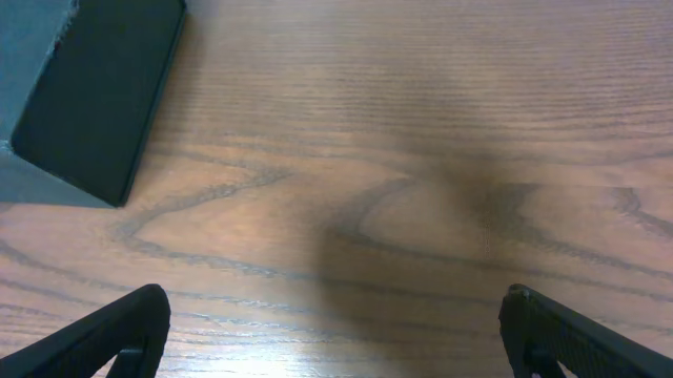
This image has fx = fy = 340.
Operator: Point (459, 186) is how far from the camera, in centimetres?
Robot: Somewhere near 21.5 centimetres.
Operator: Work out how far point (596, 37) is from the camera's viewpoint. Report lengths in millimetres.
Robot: Close to 254 millimetres.
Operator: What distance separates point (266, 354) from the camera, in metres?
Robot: About 0.184 metres from the camera.
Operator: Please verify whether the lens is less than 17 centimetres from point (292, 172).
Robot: No.
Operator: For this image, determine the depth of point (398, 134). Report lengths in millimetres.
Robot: Roughly 230 millimetres.
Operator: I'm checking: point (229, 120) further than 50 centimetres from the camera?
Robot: No.
